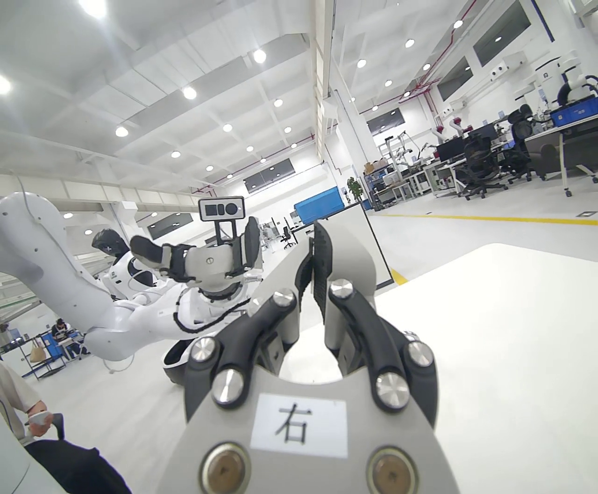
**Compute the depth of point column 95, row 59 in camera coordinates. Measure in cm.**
It's 268.9 cm away.

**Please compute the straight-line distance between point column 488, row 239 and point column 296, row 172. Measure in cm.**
About 570.6 cm apart.

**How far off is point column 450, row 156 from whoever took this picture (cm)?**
446.6 cm from the camera.

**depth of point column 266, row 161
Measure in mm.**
Looks like 7188 mm.

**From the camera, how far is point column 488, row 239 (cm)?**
I'd estimate 227.5 cm.

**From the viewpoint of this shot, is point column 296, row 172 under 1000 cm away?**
yes

